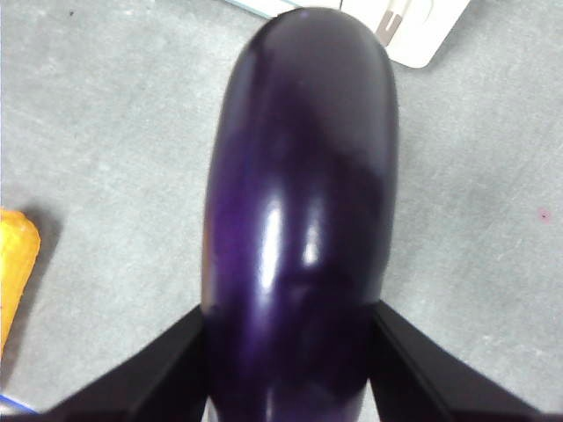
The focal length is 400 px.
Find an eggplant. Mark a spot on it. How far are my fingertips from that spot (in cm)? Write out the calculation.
Where the fingertips would meet: pixel (291, 304), depth ≈ 12.3 cm
Eggplant: pixel (299, 220), depth ≈ 7.8 cm
Ahead = object depth - fingertip depth = 7.8 - 12.3 = -4.5 cm
Right of the fingertips ≈ 0.1 cm
Down from the fingertips ≈ -2.8 cm
Straight-line distance = √(ahead² + right² + down²) = √((-4.5)² + 0.1² + (-2.8)²) = 5.3 cm
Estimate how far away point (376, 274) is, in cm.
9.0
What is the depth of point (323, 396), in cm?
8.4
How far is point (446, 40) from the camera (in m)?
0.31
